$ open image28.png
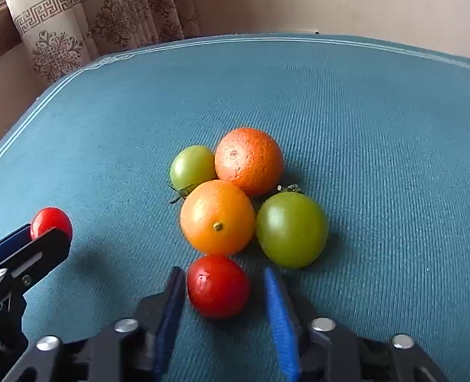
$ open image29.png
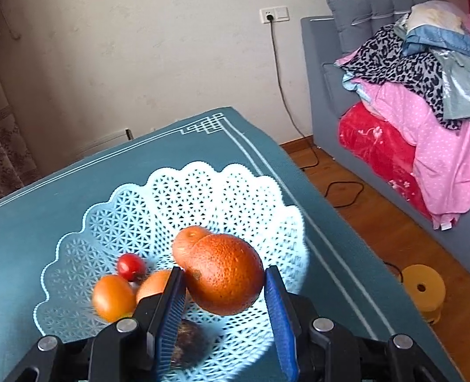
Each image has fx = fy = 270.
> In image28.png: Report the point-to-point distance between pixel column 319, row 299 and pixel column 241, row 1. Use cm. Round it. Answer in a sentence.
They're about 136 cm apart.
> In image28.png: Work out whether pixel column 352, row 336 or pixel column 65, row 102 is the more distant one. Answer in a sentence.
Pixel column 65, row 102 sits farther back.
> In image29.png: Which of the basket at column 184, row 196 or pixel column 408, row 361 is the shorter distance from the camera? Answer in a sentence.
Pixel column 408, row 361 is the nearer one.
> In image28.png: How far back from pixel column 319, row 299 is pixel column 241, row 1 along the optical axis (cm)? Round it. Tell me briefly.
Close to 96 cm.
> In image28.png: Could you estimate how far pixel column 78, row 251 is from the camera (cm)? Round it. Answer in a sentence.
Its depth is about 15 cm.
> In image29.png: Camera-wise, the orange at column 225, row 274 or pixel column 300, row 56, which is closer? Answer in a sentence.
The orange at column 225, row 274 is nearer the lens.
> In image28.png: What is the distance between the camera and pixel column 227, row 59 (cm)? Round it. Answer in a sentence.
That's 30 cm.
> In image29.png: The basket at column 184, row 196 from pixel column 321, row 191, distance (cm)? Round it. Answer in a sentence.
My estimate is 127 cm.
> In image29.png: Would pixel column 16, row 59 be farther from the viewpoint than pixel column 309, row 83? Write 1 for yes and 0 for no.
0
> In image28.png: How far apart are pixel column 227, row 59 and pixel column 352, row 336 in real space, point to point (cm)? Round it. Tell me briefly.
32 cm
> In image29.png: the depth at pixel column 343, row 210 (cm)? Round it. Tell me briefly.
Roughly 127 cm from the viewpoint.
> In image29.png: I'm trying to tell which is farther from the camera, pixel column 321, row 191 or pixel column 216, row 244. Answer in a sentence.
The more distant is pixel column 321, row 191.
